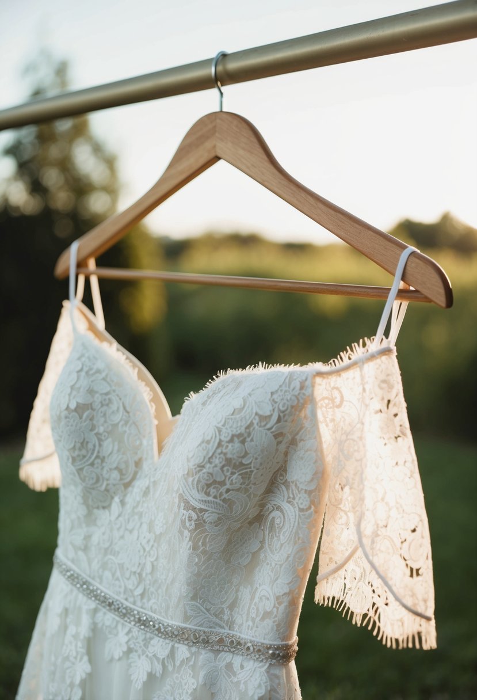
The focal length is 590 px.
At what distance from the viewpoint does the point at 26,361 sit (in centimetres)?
414

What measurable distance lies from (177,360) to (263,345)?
3.38ft

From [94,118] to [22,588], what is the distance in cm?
324

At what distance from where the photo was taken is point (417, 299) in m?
0.71

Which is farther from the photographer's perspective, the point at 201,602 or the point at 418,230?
the point at 418,230

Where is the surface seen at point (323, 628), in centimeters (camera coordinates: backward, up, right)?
(-244, -116, 35)

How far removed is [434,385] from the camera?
454cm

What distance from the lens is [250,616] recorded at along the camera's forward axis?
77cm

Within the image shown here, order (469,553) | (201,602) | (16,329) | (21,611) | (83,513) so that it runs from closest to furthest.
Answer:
(201,602)
(83,513)
(21,611)
(469,553)
(16,329)

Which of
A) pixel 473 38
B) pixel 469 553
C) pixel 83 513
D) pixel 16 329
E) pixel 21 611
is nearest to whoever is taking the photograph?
pixel 473 38

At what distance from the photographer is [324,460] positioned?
0.72 meters

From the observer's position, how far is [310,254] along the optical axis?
16.2 ft

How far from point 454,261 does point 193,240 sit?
2410 millimetres

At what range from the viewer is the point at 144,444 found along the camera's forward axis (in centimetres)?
94

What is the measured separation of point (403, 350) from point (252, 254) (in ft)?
5.02

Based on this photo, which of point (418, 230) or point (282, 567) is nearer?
point (282, 567)

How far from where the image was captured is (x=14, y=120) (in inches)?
42.6

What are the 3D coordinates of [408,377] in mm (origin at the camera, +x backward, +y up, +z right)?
(-4574, -213, 1327)

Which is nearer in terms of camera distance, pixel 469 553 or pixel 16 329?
pixel 469 553

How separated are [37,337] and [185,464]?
3.58 meters

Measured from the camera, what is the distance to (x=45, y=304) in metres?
4.12

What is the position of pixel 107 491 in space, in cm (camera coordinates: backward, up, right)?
(-96, -23, -21)

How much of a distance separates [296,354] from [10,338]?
2312 mm
